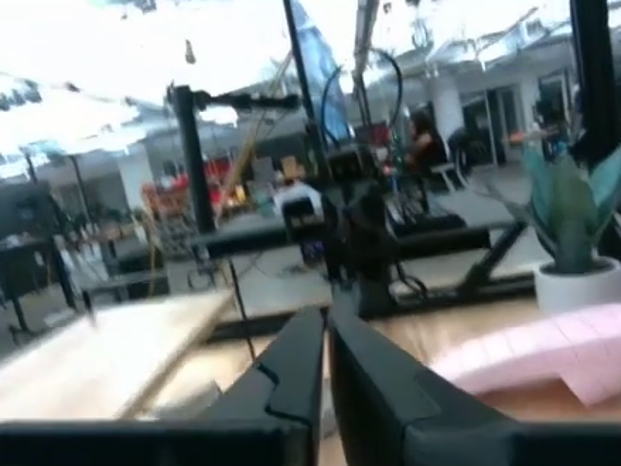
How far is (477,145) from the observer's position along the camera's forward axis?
13.408ft

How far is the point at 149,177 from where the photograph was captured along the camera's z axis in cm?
419.2

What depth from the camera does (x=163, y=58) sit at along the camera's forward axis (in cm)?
395.5

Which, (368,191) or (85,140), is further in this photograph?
(85,140)

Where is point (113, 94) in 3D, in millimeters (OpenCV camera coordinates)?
(-1758, -1236, 4008)

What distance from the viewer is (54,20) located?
3.763 meters

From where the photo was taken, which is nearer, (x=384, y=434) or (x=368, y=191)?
(x=384, y=434)

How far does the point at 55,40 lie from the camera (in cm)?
381.6

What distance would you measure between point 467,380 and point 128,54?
4.251m

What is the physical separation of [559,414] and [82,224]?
14.252ft

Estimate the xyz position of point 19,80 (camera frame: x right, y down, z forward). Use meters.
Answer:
(-2.553, -1.338, 3.868)

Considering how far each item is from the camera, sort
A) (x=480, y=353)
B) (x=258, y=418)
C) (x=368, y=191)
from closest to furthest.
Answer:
(x=258, y=418) < (x=480, y=353) < (x=368, y=191)

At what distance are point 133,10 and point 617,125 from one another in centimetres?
404.0

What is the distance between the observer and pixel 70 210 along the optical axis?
13.284 feet

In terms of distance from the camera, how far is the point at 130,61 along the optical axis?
12.939 ft

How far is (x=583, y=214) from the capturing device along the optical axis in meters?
0.607

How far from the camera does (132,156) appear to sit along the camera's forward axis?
414.2 cm

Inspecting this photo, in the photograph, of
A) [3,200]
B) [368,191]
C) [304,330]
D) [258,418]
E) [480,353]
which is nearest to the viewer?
[258,418]

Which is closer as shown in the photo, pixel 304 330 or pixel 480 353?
pixel 304 330

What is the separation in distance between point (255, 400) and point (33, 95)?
4714 millimetres

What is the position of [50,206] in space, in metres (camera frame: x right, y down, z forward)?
(-2.357, -0.243, 3.999)

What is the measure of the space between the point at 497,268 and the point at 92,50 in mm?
4145

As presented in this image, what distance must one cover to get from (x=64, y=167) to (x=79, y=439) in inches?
180.95
